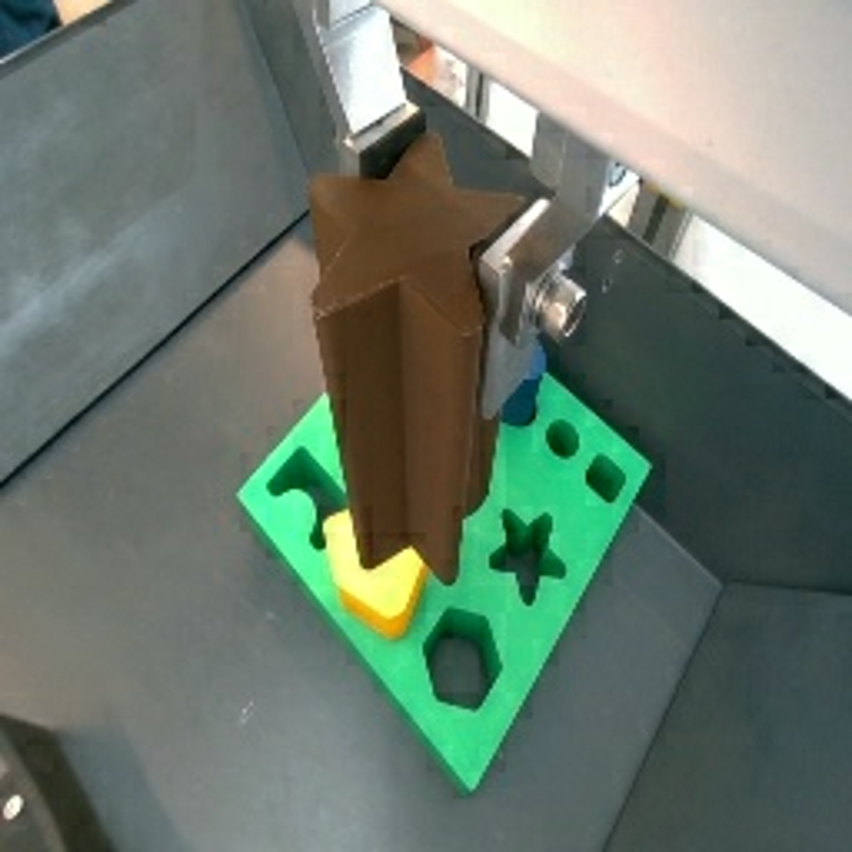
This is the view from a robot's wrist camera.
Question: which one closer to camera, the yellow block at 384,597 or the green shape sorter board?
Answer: the yellow block

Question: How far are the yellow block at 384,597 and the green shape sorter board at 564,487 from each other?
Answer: approx. 0.165 m

